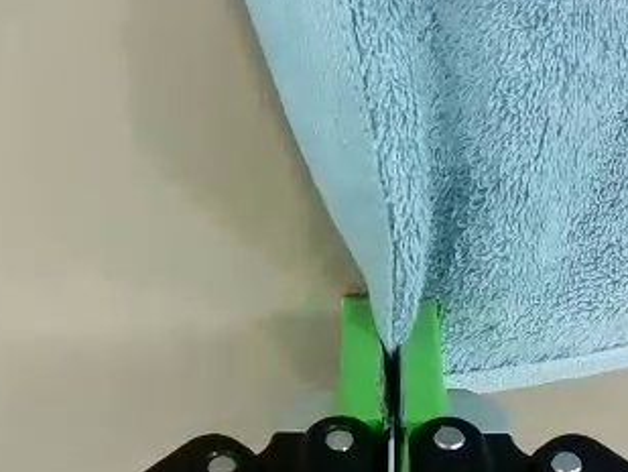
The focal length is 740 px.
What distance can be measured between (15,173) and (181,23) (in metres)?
0.045

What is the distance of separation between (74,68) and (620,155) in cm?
10.4

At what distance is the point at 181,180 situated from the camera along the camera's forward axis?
13.7 centimetres

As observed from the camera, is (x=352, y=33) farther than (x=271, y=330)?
No

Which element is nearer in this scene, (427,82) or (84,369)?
(427,82)

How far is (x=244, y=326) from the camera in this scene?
0.510 feet

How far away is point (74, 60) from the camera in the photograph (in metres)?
0.124

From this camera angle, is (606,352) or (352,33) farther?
(606,352)

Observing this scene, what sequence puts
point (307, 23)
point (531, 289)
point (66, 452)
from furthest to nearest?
point (66, 452)
point (531, 289)
point (307, 23)

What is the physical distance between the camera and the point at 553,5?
0.388ft

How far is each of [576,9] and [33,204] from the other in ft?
0.355

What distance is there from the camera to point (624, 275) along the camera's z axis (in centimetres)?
15.0

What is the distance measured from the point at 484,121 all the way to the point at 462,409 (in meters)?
0.051

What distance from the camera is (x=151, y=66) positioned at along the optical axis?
126 millimetres

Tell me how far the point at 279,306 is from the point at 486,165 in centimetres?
5.2

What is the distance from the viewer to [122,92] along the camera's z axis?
128 mm

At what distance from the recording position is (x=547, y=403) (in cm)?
17.0

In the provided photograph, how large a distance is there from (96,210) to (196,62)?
0.119ft

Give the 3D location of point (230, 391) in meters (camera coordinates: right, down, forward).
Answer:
(-0.019, 0.035, 0.164)

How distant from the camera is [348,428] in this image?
0.108 metres

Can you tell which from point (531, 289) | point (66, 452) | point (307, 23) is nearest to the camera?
point (307, 23)

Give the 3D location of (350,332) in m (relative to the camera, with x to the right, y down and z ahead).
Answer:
(0.007, 0.018, 0.139)

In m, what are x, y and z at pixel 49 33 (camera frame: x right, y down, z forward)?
(-0.047, -0.035, 0.121)
